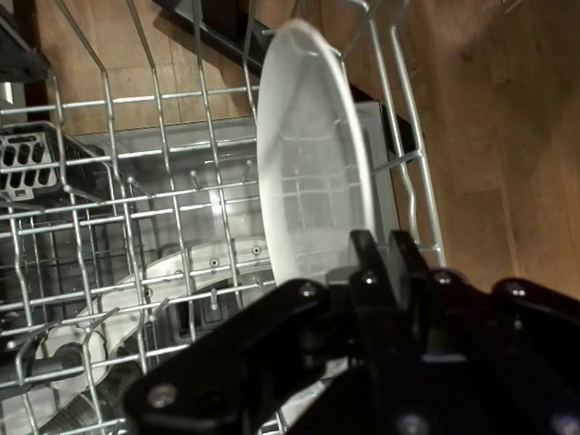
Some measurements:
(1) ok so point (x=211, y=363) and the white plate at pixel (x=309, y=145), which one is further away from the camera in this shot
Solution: The white plate at pixel (x=309, y=145), it's more distant.
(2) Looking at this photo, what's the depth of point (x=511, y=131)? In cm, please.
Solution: Roughly 111.3cm.
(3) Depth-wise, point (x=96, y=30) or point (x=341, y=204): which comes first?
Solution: point (x=341, y=204)
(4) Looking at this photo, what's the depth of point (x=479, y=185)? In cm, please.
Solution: It's about 109.4cm away.
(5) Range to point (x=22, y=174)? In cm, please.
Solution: It's roughly 56.0cm from the lens.
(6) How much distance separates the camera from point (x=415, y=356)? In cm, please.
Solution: Approximately 8.8cm.
